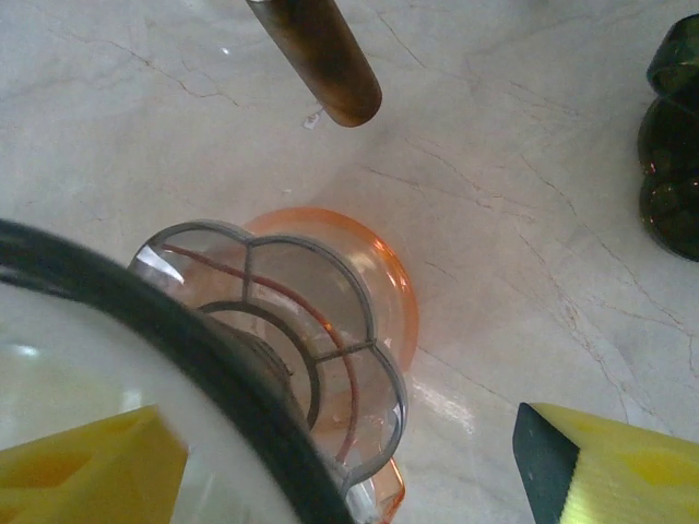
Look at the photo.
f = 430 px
**does the brown handle at (322, 60) sit further than 18 cm away from the lens**
No

**Of the surface at (697, 329) and the dripper at (328, 317), which is a longer way from the camera?**
The surface at (697, 329)

**How far away from the viewer does the surface at (378, 168) sit (centimeters)?**
19.6 cm

**What's the distance to the surface at (400, 95) from the camera position (centimeters)?**
18.9 cm

**Compare the surface at (56, 128) with the surface at (520, 168): which one is closer to the camera?**
The surface at (520, 168)

**Where along the depth axis is the surface at (597, 153), counting from the camera (centimeters)?**
17.7 cm

